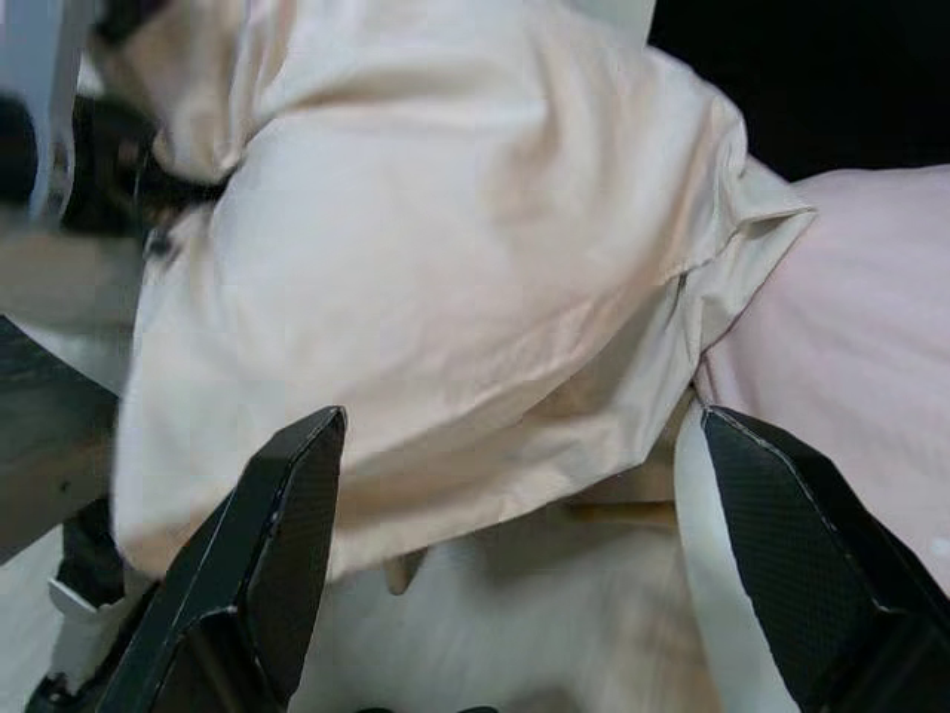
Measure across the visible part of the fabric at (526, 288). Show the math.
Physical size ≈ 30.8 cm
Edges: (144, 285), (755, 290)
Size in the image = √((755 - 144)² + (290 - 285)²) = 611 px
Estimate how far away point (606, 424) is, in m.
0.323
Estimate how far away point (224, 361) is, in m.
0.241
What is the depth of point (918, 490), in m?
0.247
